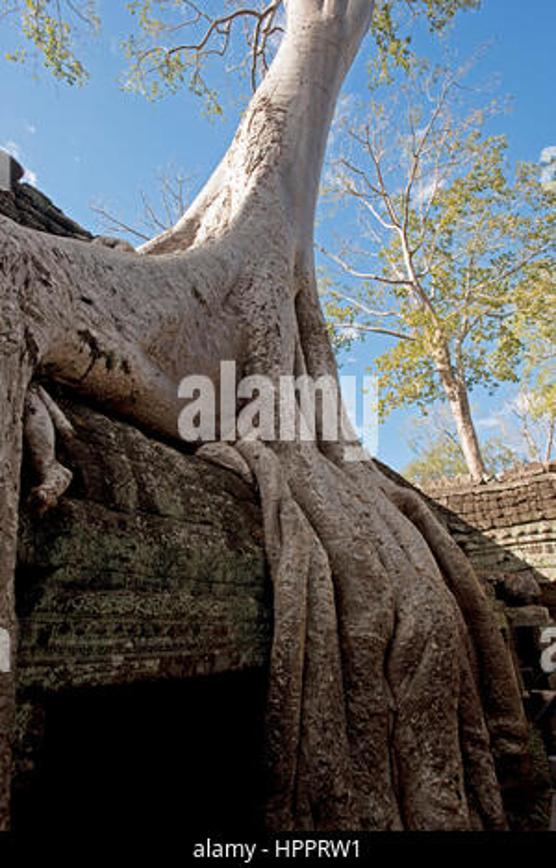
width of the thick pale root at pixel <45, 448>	0.7 feet.
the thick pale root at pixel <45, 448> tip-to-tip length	1.9 feet.
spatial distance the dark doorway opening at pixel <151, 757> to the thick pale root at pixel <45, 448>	5.7 feet.
